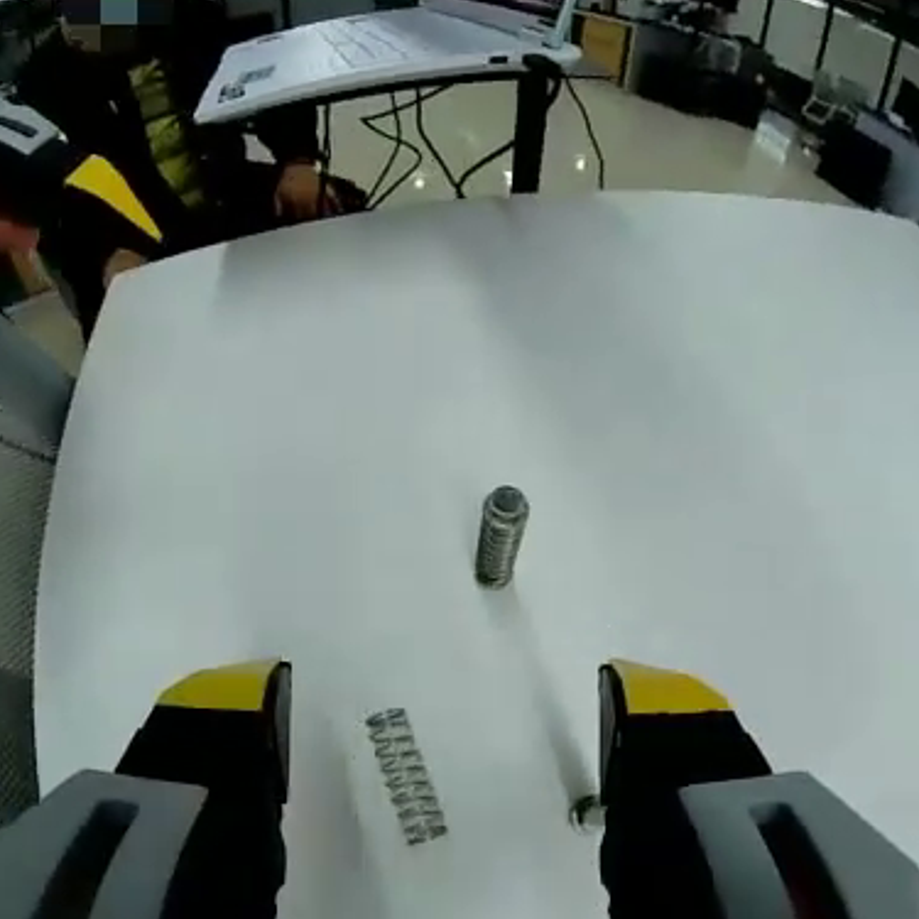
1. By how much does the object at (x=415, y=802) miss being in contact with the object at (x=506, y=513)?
~62 mm
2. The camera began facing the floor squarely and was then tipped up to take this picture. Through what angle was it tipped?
~37 deg
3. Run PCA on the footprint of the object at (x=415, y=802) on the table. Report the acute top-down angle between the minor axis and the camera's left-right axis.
~23 deg
